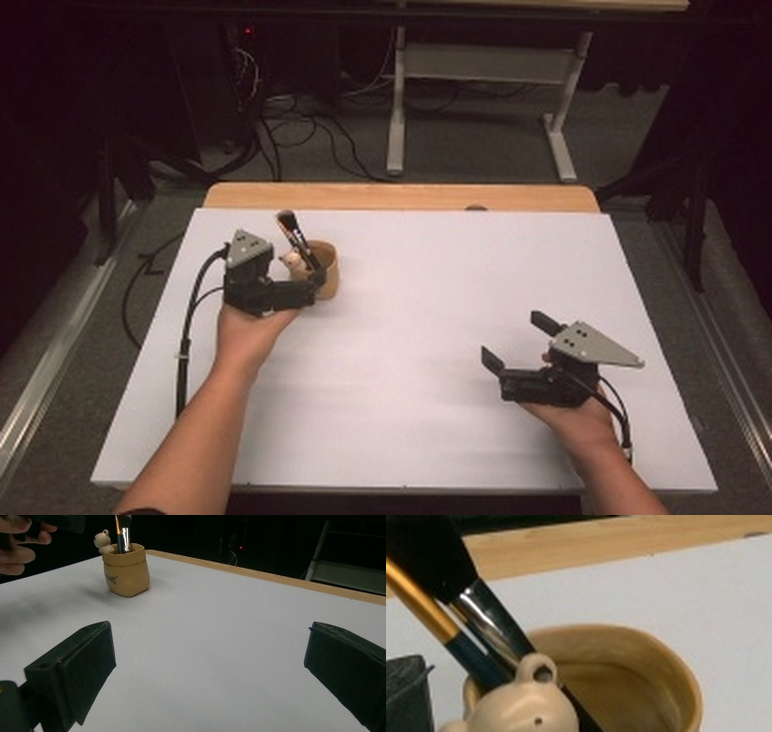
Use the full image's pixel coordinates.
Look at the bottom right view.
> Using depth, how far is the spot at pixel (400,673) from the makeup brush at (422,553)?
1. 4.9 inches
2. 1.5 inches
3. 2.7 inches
3
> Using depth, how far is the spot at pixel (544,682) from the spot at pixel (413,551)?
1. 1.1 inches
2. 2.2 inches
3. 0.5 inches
2
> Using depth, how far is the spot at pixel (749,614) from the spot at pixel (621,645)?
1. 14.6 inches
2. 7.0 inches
2
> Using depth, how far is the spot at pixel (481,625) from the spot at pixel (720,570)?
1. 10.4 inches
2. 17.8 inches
1
